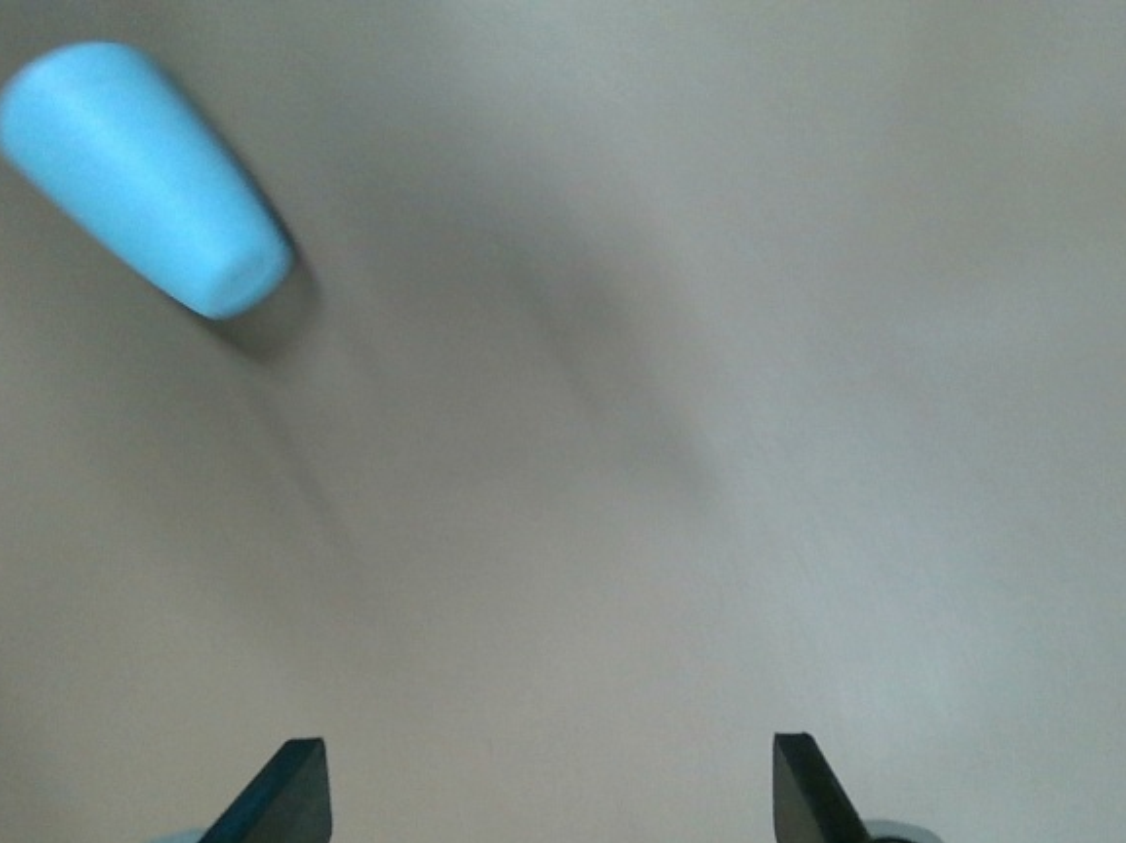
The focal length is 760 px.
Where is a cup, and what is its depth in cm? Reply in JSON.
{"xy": [141, 176], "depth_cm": 32.7}
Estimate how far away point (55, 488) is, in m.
0.414
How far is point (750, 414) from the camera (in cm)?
36.5
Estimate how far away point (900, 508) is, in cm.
36.2
